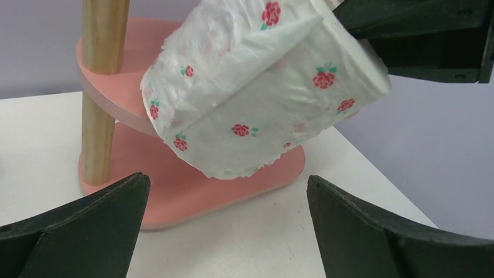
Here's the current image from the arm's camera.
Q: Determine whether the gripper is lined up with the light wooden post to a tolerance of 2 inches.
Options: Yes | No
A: No
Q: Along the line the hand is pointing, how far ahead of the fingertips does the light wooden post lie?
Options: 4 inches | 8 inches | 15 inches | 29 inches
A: 4 inches
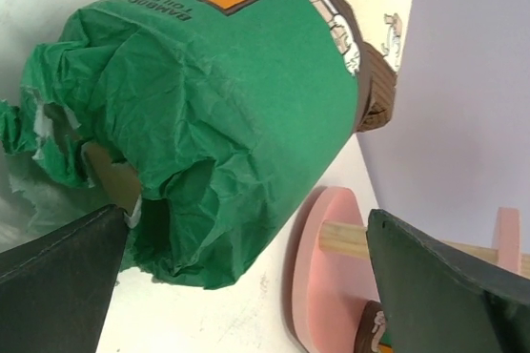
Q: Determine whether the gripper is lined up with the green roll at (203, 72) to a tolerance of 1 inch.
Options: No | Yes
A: No
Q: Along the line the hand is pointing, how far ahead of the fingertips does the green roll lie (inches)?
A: 1 inch
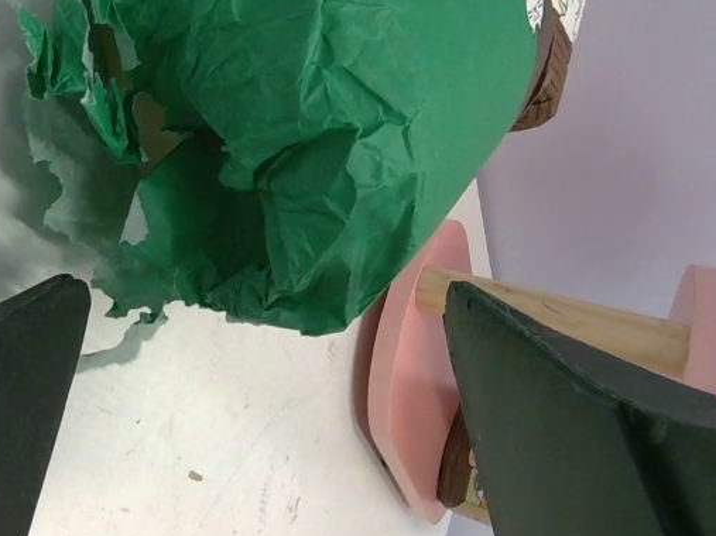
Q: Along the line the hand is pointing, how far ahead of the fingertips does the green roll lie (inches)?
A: 1 inch
